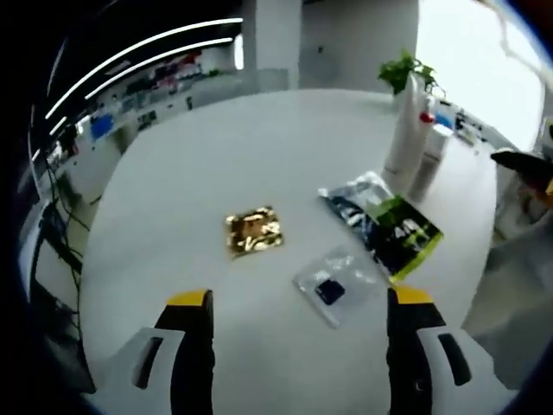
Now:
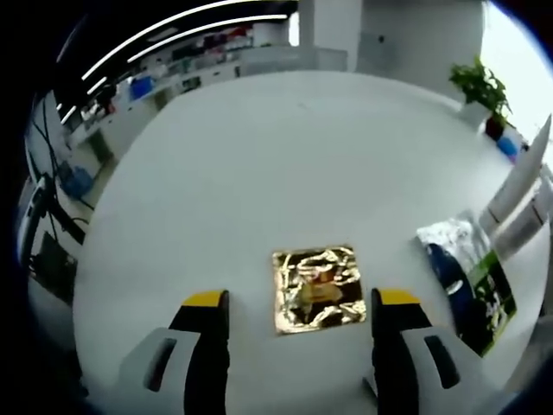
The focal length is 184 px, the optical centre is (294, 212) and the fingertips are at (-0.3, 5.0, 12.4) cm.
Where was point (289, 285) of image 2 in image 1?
[236, 232]
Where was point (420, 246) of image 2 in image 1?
[325, 199]
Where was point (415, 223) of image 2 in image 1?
[321, 187]
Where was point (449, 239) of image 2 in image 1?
[348, 192]
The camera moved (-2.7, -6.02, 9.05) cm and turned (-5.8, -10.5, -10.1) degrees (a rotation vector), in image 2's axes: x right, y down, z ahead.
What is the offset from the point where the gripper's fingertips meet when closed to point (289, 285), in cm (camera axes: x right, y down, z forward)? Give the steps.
Match in image 1: (236, 232)
Lens distortion: small
With the camera's turn undone = (236, 232) rotated by (5.8, 10.5, 10.1) degrees = (271, 206)
Parallax in y = 206 - 285 = -79 px
Pixels from centre = 206 - 212 = -6 px
Depth = (focal length * move down - pixels from centre * move ahead) / parallax = (184 * (-6.02) - (-6) * 9.05) / (-79) = (-1107.68 - (-54.3)) / (-79) = -1053.38 / (-79) = 13.3 cm
Right of the camera ≈ -0.4 cm
Down from the camera ≈ 5.6 cm
Offset = (right, down, depth) - fingertips = (-0.4, 5.6, 13.3) - (-0.3, 5.0, 12.4) = (-0.1, 0.6, 0.9) cm
Between the fingers? maybe
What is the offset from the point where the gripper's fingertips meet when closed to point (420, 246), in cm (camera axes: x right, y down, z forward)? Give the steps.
Match in image 1: (325, 199)
Lens distortion: too large to triangulate
Depth by eye ≈ 13.8 cm
Right of the camera ≈ 11.6 cm
Down from the camera ≈ 3.1 cm
Offset = (right, down, depth) - fingertips = (11.6, 3.1, 13.8) - (-0.3, 5.0, 12.4) = (11.9, -1.9, 1.4) cm
Between the fingers? no
